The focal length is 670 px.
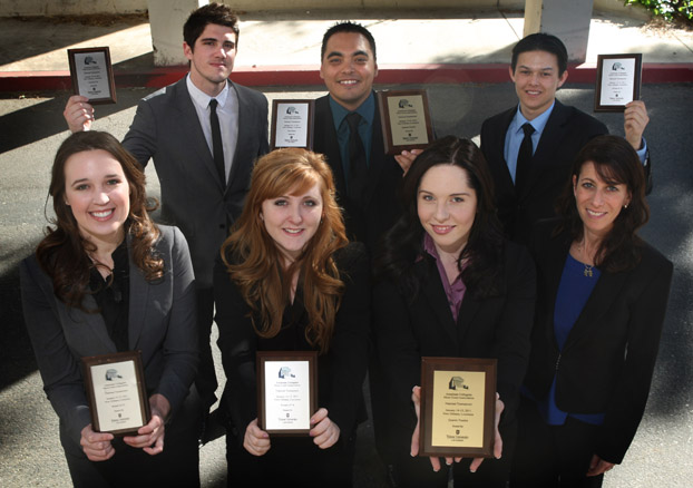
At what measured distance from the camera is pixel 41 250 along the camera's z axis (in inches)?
119

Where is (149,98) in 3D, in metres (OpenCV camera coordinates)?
(-1.21, -0.89, 4.14)

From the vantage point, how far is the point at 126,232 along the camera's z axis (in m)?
3.18

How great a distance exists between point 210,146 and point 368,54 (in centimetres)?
112

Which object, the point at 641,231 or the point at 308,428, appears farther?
the point at 641,231

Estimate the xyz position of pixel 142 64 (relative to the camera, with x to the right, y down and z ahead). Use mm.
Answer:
(-2950, -2596, 9711)

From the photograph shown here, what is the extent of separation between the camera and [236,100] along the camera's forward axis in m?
4.30

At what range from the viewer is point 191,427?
329cm

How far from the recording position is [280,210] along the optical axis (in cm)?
303

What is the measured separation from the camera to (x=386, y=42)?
10430 mm

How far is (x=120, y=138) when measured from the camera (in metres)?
7.76

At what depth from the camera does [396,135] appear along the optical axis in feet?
12.4

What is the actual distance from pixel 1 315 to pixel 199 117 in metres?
2.36

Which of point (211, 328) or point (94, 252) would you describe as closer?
point (94, 252)

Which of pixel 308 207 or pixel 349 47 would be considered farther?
pixel 349 47

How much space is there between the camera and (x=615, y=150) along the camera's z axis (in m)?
3.02

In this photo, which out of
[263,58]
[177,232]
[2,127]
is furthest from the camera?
[263,58]

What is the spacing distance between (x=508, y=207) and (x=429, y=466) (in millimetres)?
1573

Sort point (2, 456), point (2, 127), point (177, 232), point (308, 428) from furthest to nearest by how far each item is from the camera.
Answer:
point (2, 127) → point (2, 456) → point (177, 232) → point (308, 428)

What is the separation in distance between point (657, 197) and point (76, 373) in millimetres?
5504

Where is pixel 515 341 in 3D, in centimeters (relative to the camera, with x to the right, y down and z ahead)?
(76, 44, 302)

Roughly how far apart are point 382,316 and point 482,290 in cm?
48

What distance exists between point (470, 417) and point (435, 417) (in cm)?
14
